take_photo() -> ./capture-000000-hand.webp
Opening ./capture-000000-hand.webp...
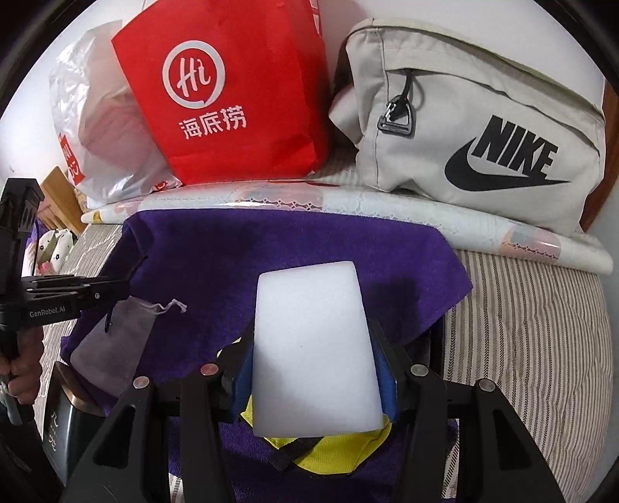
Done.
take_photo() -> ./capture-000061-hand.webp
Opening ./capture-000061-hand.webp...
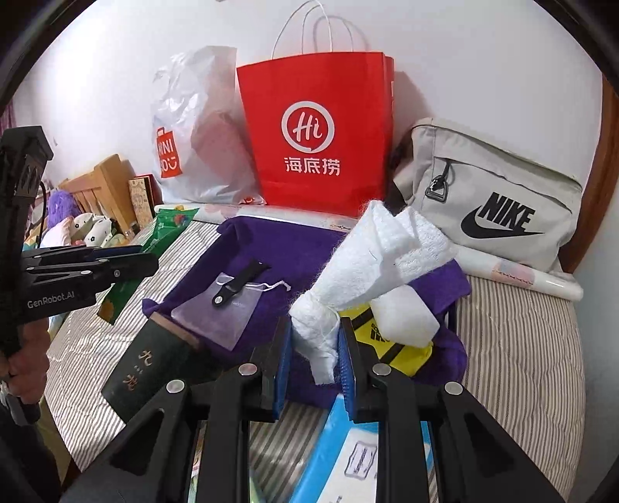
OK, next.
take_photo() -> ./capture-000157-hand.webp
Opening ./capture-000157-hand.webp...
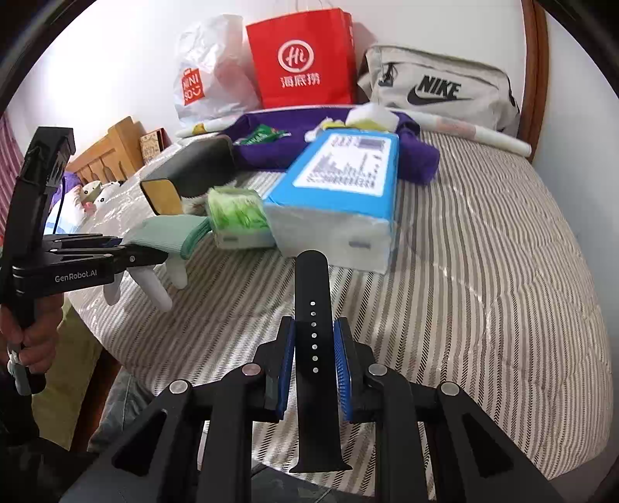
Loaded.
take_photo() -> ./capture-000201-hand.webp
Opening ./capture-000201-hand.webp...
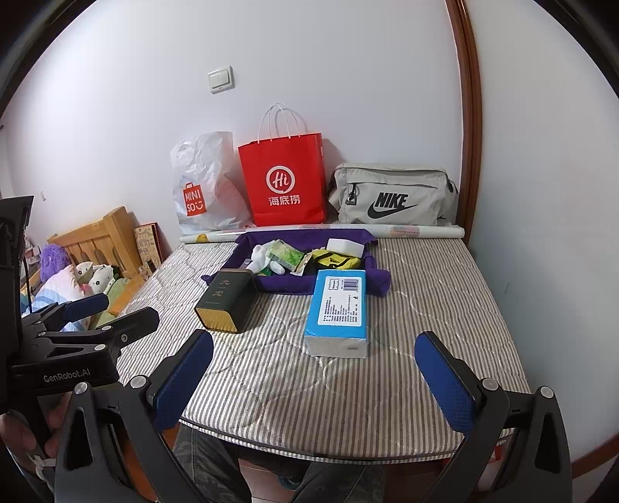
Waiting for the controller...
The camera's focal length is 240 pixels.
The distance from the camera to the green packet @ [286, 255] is 53.9cm.
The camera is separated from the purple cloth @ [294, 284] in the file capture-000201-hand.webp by 47.7cm.
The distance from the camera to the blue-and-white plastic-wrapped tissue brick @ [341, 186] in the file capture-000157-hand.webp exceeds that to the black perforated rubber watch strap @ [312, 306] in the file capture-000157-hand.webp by 2.9cm.
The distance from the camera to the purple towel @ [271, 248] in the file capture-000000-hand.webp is 20.0cm.
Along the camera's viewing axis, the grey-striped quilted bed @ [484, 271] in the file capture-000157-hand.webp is 17.0cm out.
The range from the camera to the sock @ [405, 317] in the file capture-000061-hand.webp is 19.7cm.
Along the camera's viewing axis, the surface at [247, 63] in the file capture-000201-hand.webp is 54.7cm out.
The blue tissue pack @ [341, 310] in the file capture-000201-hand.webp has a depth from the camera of 36.2cm.
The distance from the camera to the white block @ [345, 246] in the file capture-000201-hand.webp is 50.0cm.
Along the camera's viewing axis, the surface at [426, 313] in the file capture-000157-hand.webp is 15.5cm out.
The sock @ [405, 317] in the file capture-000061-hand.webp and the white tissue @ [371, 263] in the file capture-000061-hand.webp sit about 13.2cm from each other.
